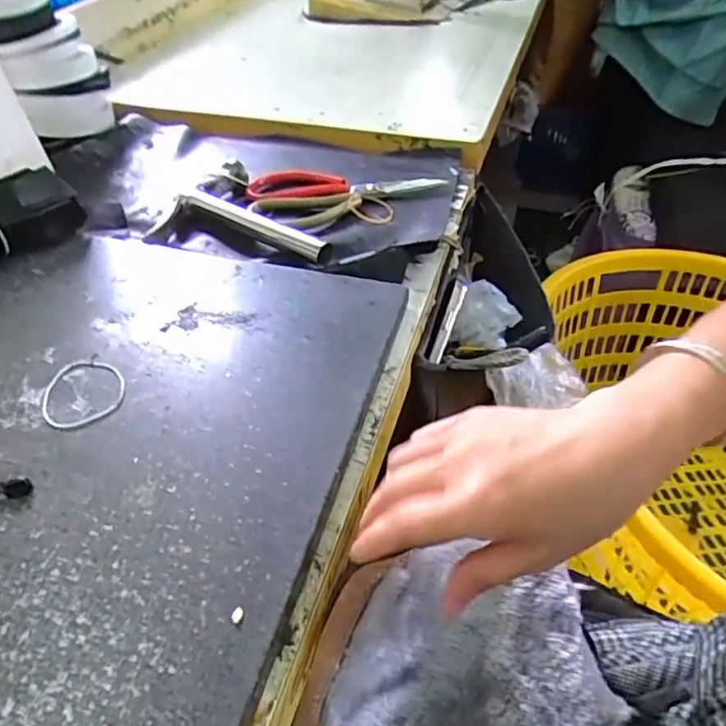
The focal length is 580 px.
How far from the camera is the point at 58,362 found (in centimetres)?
38.5

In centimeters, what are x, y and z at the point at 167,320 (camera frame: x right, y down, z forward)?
(-14.2, -3.0, 41.6)

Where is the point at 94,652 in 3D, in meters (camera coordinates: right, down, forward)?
(-0.117, 0.126, 0.249)

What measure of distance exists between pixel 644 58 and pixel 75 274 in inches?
53.28

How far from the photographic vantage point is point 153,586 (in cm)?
27.1

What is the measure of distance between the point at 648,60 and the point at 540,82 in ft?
0.931

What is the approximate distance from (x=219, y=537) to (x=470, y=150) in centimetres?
50.3

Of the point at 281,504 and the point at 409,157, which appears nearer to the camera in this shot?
the point at 281,504

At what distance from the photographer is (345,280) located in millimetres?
451

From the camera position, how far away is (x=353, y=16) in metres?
1.034

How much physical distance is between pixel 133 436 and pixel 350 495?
0.432ft

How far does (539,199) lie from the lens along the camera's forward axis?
6.745ft

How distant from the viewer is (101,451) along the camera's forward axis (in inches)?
12.95

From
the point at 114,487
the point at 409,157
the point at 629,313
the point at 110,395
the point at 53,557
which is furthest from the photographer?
the point at 629,313

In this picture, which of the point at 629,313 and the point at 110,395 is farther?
the point at 629,313

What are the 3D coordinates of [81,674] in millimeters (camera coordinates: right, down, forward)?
(-120, 132, 242)

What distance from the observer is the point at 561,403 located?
49.3cm

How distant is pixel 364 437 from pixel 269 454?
0.064 m

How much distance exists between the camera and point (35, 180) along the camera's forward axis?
0.498m

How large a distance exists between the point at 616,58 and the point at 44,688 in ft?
5.627

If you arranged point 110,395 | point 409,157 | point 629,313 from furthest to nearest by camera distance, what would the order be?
point 629,313
point 409,157
point 110,395

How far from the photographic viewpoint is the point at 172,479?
315 millimetres

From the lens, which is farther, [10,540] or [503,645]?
[503,645]
